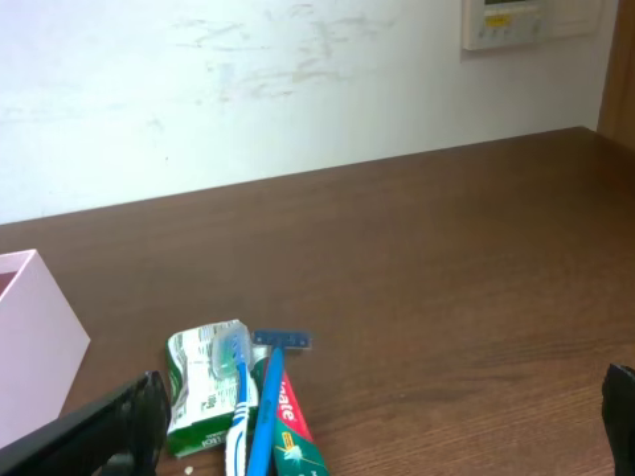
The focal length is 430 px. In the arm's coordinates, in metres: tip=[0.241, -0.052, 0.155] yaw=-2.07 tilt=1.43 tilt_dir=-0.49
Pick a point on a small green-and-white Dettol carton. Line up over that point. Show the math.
Small green-and-white Dettol carton: pixel (201, 394)
Where the gripper would land: below the picture
Gap right in the picture ~ -0.116 m
Gap up in the picture ~ 0.111 m
Picture right, in the arm's axes = (cos(yaw), sin(yaw)) = (cos(-2.07), sin(-2.07)) = (-0.479, -0.878)
Picture up, in the arm's axes = (-sin(yaw), cos(yaw)) = (0.878, -0.479)
Move = gap right * picture right + gap up * picture up = -0.116 * (-0.479, -0.878) + 0.111 * (0.878, -0.479) = (0.153, 0.049) m
New position = tip + move = (0.241, -0.052) + (0.153, 0.049) = (0.394, -0.003) m
Length of the move = sqrt(0.153**2 + 0.049**2) = 0.161 m
Lined up before moving (within 0.02 m)? 0.161 >= 0.02, so no
